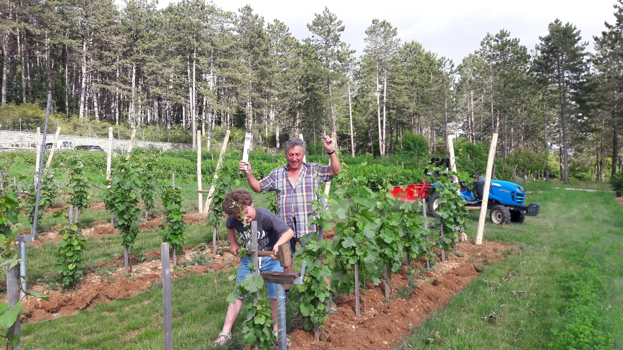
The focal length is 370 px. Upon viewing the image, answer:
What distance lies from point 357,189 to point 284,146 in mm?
958

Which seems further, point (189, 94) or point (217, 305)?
point (189, 94)

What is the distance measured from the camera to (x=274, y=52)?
3778cm

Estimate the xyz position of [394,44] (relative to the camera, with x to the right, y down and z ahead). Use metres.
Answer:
(7.76, -12.15, 34.19)

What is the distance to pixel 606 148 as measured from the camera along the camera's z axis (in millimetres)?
35438

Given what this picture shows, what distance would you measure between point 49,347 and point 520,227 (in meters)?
9.38

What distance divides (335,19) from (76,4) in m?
25.1

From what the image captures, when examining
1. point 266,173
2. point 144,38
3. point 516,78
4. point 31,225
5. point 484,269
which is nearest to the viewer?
point 484,269

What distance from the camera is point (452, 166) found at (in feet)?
22.1

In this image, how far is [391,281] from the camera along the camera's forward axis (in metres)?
5.02

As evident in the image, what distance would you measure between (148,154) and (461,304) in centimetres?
1449

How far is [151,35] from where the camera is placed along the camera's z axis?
124ft

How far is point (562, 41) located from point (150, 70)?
35632 millimetres

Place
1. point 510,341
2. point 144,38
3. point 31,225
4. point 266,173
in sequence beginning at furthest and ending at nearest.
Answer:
point 144,38 > point 266,173 > point 31,225 > point 510,341

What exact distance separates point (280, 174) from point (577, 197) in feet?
39.1

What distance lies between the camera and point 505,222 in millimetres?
9273

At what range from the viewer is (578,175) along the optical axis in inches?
1516

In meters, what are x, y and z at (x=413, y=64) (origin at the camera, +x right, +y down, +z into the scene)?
(11.78, -12.79, 42.31)

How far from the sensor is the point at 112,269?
557cm

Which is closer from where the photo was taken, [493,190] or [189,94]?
[493,190]

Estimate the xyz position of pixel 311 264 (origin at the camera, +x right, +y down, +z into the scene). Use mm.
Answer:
(-1, 822, 3359)

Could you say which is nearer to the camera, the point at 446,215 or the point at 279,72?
the point at 446,215

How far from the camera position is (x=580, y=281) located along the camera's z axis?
4.22 metres
